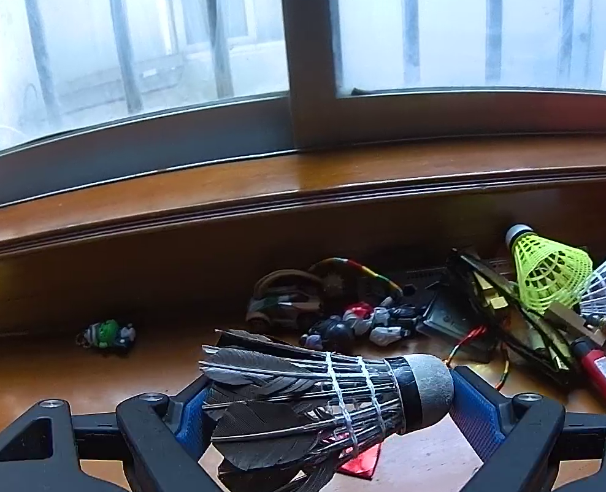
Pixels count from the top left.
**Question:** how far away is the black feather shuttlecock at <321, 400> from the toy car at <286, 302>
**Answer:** about 22.9 cm

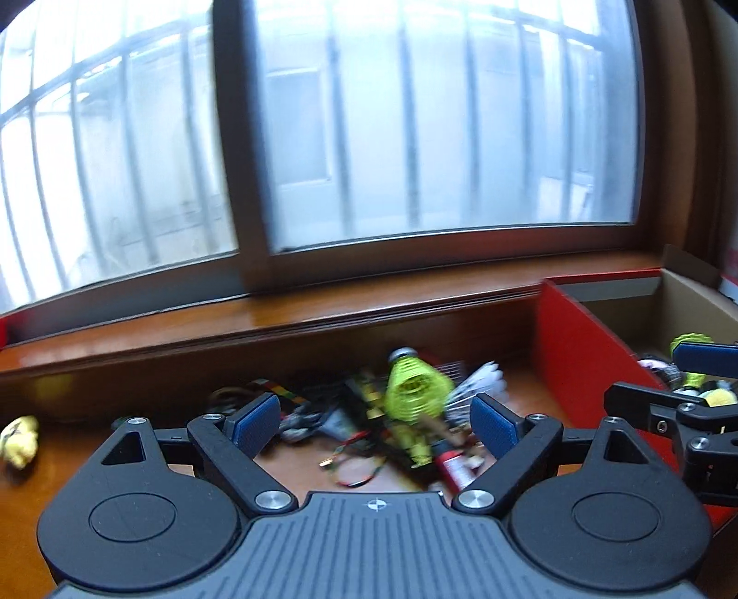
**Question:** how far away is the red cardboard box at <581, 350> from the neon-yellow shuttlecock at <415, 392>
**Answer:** about 17.4 cm

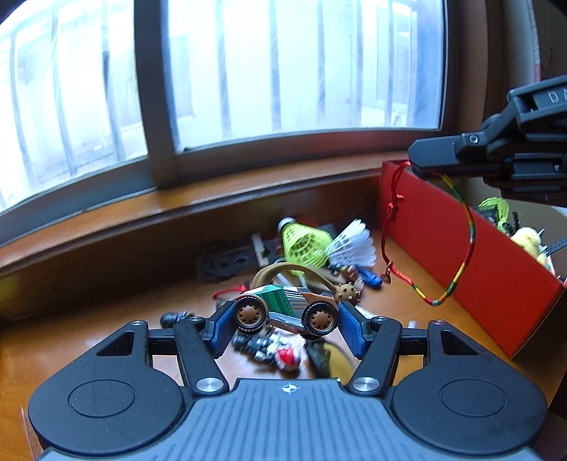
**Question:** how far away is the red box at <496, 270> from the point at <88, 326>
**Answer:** about 50.9 cm

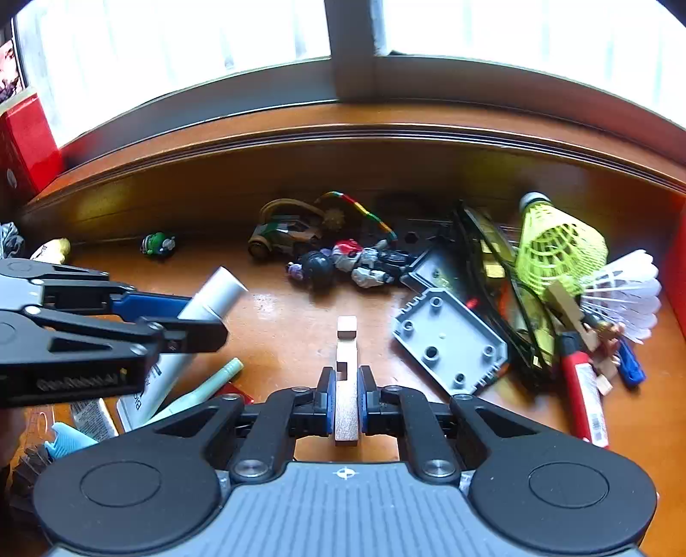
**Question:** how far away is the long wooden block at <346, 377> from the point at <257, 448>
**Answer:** about 8.5 cm

